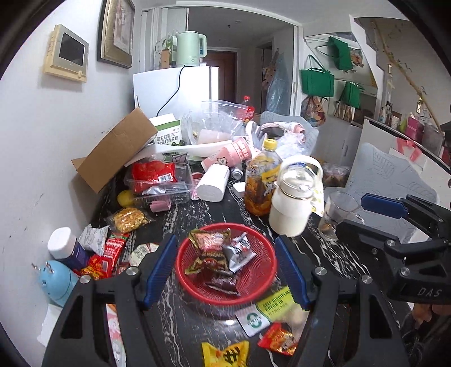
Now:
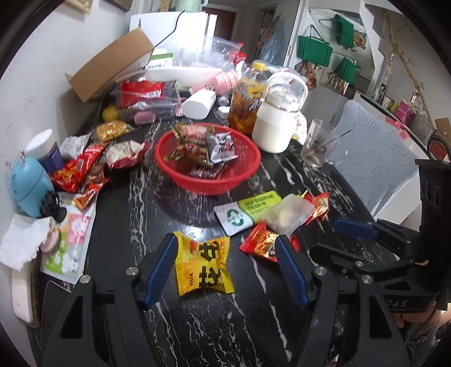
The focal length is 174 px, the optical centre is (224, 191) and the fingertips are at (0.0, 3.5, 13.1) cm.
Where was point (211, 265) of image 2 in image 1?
[233, 366]
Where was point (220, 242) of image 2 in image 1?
[240, 347]
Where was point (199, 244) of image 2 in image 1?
[223, 353]
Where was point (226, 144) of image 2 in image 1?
[243, 248]
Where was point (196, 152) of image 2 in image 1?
[214, 265]
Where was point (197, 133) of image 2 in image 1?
[214, 245]
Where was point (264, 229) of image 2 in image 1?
[279, 329]
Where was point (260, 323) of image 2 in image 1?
out of view
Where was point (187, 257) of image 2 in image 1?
[213, 359]
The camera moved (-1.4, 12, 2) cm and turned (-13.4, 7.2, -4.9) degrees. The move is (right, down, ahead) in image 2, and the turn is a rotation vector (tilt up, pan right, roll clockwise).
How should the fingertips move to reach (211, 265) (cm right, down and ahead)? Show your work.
In image 1: (233, 366)
Lens distortion: too large to triangulate
Depth ≈ 17.7 cm
Right of the camera ≈ -1.4 cm
Down from the camera ≈ 8.0 cm
Offset = (right, down, depth) - fingertips = (-1.4, 8.0, 17.7) - (0.0, 3.5, 13.1) = (-1.4, 4.5, 4.6) cm
Between the fingers? no
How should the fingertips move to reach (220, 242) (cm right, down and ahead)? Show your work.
In image 1: (240, 347)
Lens distortion: too large to triangulate
Depth ≈ 20.6 cm
Right of the camera ≈ -0.5 cm
Down from the camera ≈ 6.3 cm
Offset = (right, down, depth) - fingertips = (-0.5, 6.3, 20.6) - (0.0, 3.5, 13.1) = (-0.5, 2.8, 7.5) cm
Between the fingers? no
